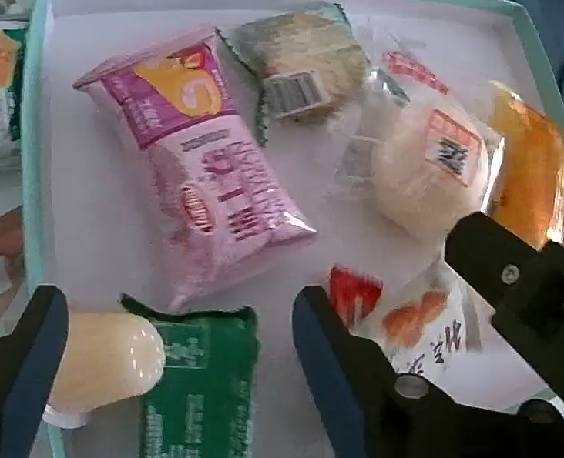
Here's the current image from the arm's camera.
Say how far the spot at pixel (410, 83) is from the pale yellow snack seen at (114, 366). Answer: around 15.8 cm
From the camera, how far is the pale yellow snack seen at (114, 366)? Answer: around 13.6 cm
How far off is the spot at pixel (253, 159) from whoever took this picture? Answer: around 17.5 cm
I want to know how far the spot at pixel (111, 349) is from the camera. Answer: around 13.6 cm
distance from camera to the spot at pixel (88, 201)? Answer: around 18.5 cm
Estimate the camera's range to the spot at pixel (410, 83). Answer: around 19.0 cm
